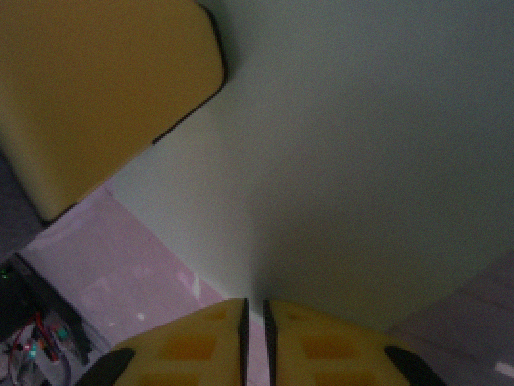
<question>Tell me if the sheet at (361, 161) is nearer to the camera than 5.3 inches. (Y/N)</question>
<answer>Y</answer>
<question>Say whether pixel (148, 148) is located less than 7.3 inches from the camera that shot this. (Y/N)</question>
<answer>Y</answer>
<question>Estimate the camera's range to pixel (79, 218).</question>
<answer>I'd say 6.3 inches.</answer>
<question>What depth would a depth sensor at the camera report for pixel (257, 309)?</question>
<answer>Looks like 3.8 inches.</answer>
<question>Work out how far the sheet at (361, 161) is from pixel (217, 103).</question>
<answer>Looks like 1.4 inches.</answer>
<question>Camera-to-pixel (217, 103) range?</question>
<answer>Its depth is about 2.8 inches.</answer>
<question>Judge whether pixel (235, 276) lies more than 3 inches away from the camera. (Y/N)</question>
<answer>Y</answer>
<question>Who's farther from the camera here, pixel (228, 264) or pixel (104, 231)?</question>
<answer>Pixel (104, 231), it's more distant.</answer>
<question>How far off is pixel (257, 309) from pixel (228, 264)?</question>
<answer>Just about 0.7 inches.</answer>
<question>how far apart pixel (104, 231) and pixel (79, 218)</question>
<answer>They're about 0.9 inches apart.</answer>
